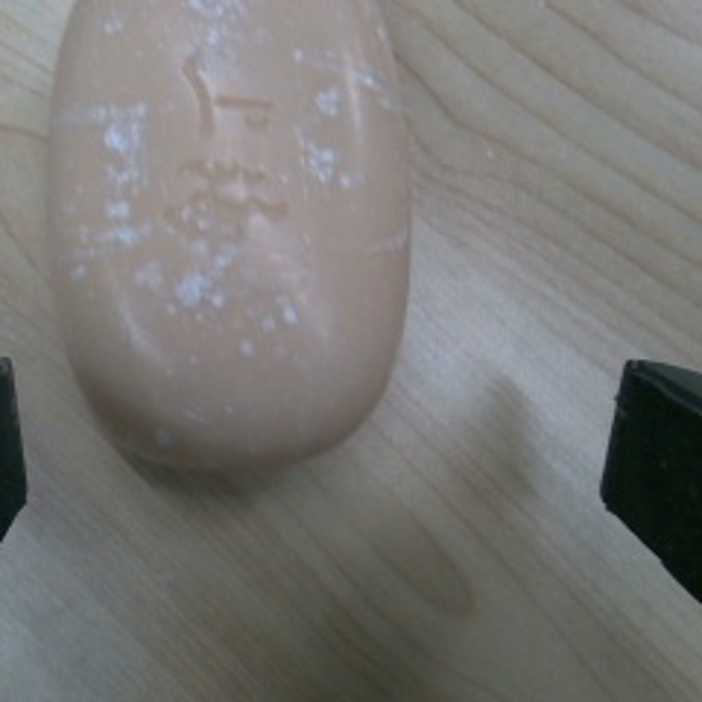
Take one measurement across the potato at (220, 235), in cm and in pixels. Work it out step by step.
Physical span ~ 5.4 cm
Endpoints: (51, 235), (410, 235)
Apparent span = 410 - 51 = 359 px
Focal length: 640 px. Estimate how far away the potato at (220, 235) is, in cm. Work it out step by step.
Distance = focal length * physical span / apparent span = 640 * 5.4 / 359 = 9.6 cm
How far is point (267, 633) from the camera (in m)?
0.11
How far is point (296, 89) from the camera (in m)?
0.09
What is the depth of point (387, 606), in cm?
11.1
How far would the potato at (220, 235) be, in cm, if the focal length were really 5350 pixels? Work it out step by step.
Distance = focal length * physical span / apparent span = 5350 * 5.4 / 359 = 80.5 cm
